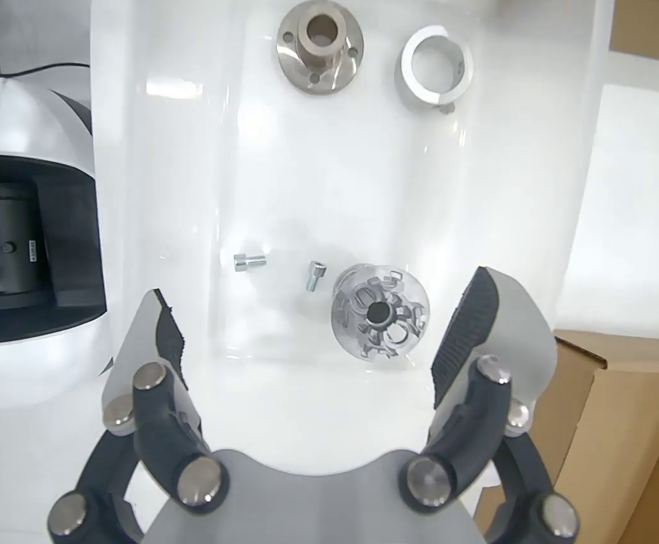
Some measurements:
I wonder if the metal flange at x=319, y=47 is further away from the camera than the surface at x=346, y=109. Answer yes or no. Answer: No.
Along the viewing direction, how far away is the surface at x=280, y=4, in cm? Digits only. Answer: 19.2
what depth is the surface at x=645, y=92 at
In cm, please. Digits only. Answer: 22.1
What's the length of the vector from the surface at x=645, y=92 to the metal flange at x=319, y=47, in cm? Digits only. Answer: 27.1
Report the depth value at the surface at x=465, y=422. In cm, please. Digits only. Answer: 7.0
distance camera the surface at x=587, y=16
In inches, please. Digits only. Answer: 4.8
